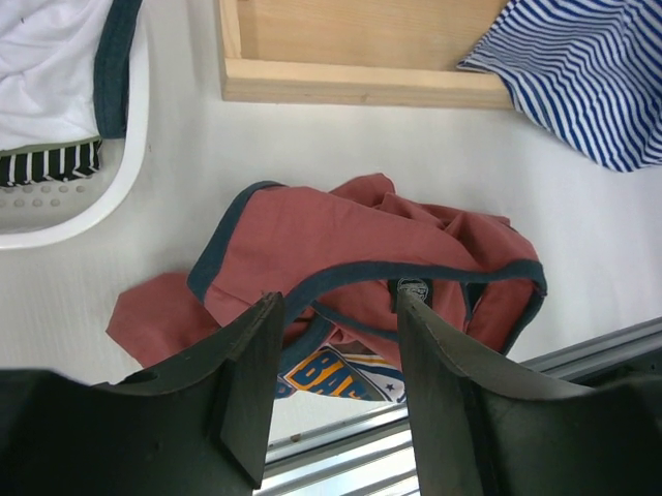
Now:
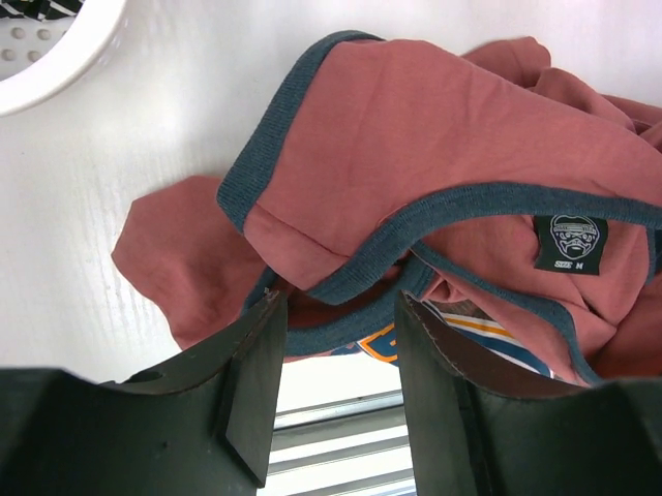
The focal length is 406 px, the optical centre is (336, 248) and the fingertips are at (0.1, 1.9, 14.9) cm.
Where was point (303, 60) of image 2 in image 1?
[237, 200]
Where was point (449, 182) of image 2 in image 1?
[330, 264]
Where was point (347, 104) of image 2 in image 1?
[263, 223]
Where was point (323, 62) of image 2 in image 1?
[247, 202]
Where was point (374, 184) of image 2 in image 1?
[284, 268]
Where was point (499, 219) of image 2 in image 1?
[365, 284]
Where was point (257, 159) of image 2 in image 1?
[211, 258]
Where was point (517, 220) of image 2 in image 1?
[377, 284]
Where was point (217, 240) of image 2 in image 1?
[183, 314]
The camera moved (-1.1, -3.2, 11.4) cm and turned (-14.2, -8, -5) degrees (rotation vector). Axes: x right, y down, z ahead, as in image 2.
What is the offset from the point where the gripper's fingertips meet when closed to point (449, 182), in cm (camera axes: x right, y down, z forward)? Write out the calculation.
In image 1: (330, 264)
Lens distortion: small
With the camera's turn undone = (330, 264) rotated by (14.2, 8, 5) degrees = (391, 164)
Shift in x = 391 - 449 = -58 px
Pixels from centre = 391 - 336 = 55 px
Depth = (focal length * move right - pixels from centre * move ahead) / shift = (406 * (-1.1) - 55 * 11.4) / (-58) = (-446.6 - 627) / (-58) = -1073.6 / (-58) = 18.5 cm
Right of the camera = (x - centre x) * depth / focal length = (449 - 336) * 18.5 / 406 = 5.1 cm
Down from the camera = (y - centre y) * depth / focal length = (182 - 248) * 18.5 / 406 = -3.0 cm
Offset = (right, down, depth) - fingertips = (5.1, -3.0, 18.5) - (0.1, 1.9, 14.9) = (5.0, -4.9, 3.6) cm
If I closed now, would that point be between the fingertips? no
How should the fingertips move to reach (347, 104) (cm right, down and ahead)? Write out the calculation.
In image 1: (263, 223)
Lens distortion: small
With the camera's turn undone = (263, 223) rotated by (14.2, 8, 5) degrees = (326, 115)
Shift in x = 326 - 347 = -21 px
Pixels from centre = 326 - 336 = -10 px
Depth = (focal length * move right - pixels from centre * move ahead) / shift = (406 * (-1.1) - (-10) * 11.4) / (-21) = (-446.6 - (-114)) / (-21) = -332.6 / (-21) = 15.8 cm
Right of the camera = (x - centre x) * depth / focal length = (347 - 336) * 15.8 / 406 = 0.4 cm
Down from the camera = (y - centre y) * depth / focal length = (104 - 248) * 15.8 / 406 = -5.6 cm
Offset = (right, down, depth) - fingertips = (0.4, -5.6, 15.8) - (0.1, 1.9, 14.9) = (0.3, -7.5, 0.9) cm
If I closed now, would that point be between the fingertips? no
